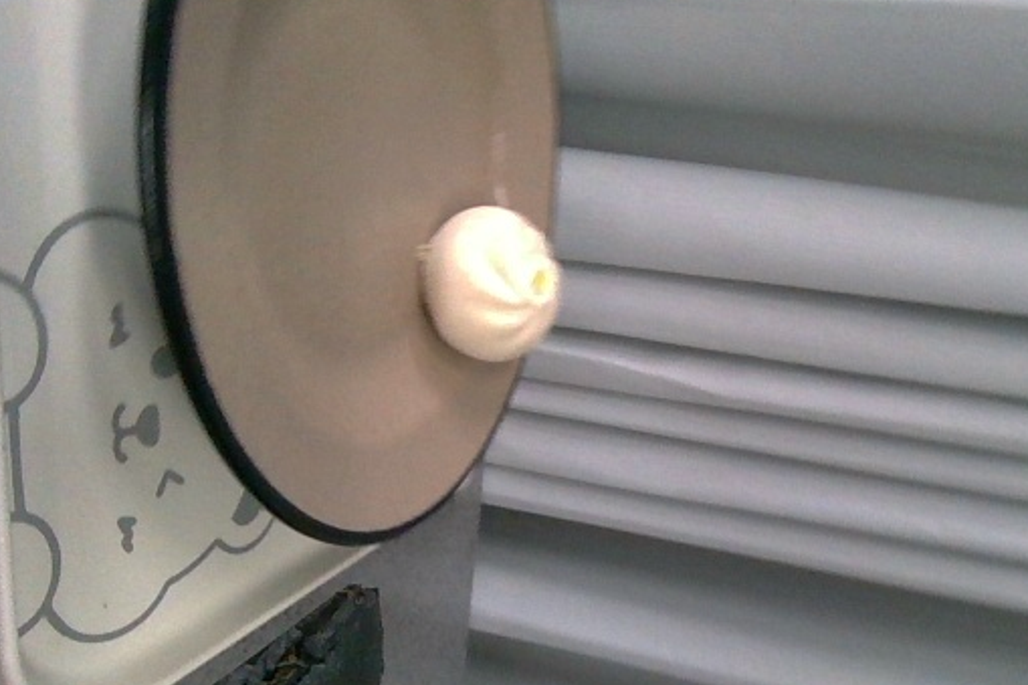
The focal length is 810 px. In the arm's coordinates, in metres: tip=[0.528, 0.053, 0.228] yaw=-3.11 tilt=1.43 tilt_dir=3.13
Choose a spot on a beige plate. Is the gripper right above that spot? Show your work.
Beige plate: at (348, 89)
Going straight down, the gripper lands: left of the image
Gap right in the image ≈ 0.180 m
Gap up in the image ≈ 0.027 m
Image right, in the arm's axes = (cos(yaw), sin(yaw)) = (cos(-3.11), sin(-3.11)) = (-1.000, -0.032)
Image up, in the arm's axes = (-sin(yaw), cos(yaw)) = (0.032, -1.000)
Move = gap right · image right + gap up · image up = 0.180 · (-1.000, -0.032) + 0.027 · (0.032, -1.000) = (-0.179, -0.033) m
Target = tip + move = (0.528, 0.053) + (-0.179, -0.033) = (0.349, 0.020) m
Length of the move = √((-0.179)² + (-0.033)²) = 0.182 m
Lined up (within 0.02 m)? 0.182 ≥ 0.02, so no
